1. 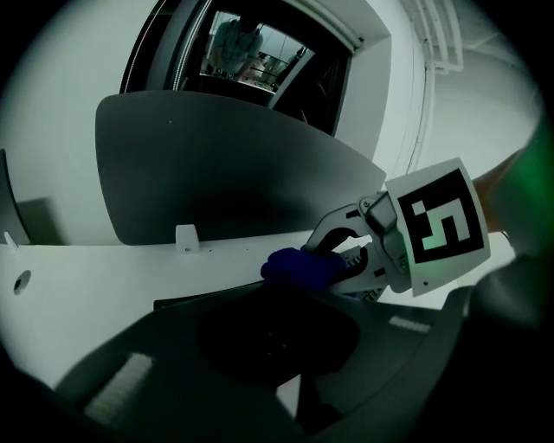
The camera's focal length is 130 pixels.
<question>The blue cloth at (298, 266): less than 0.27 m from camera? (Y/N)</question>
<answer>Y</answer>
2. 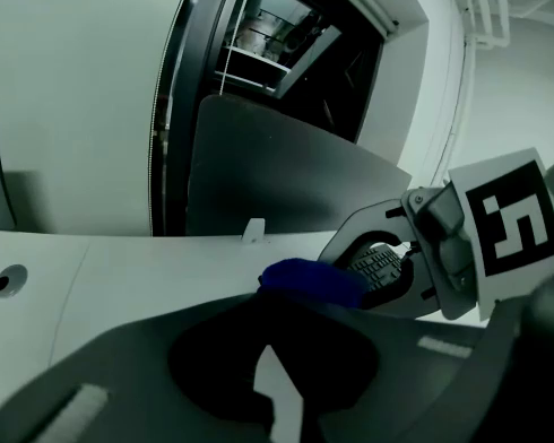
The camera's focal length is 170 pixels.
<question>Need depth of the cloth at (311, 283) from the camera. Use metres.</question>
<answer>0.116</answer>
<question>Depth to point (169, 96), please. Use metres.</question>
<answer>0.338</answer>
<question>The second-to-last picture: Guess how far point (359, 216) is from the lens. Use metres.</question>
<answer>0.132</answer>
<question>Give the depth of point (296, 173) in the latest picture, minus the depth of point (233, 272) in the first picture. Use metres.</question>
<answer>0.115</answer>
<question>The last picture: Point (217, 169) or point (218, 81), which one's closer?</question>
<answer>point (217, 169)</answer>
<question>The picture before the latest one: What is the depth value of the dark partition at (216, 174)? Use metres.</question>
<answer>0.184</answer>
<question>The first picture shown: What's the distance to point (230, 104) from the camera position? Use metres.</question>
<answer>0.138</answer>
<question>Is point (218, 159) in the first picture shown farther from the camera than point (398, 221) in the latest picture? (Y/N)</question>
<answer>Y</answer>
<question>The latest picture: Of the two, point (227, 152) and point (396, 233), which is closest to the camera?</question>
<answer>point (396, 233)</answer>
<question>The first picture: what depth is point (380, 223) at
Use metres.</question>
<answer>0.095</answer>
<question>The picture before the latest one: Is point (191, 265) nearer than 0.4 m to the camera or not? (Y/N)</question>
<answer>Y</answer>
